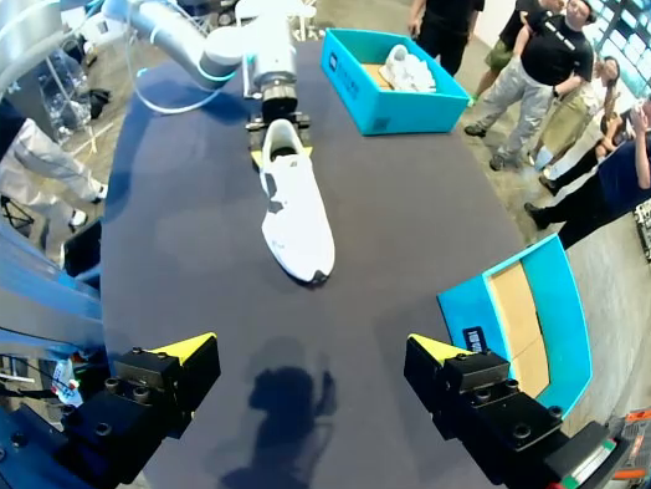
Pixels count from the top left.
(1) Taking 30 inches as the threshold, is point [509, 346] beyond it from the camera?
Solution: no
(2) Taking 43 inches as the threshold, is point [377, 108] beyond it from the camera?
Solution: no
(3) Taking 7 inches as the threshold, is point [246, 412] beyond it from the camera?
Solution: yes
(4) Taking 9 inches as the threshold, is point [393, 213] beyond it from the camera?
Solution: yes
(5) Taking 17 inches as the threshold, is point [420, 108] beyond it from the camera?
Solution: yes
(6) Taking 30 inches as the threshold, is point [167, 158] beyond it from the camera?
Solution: no
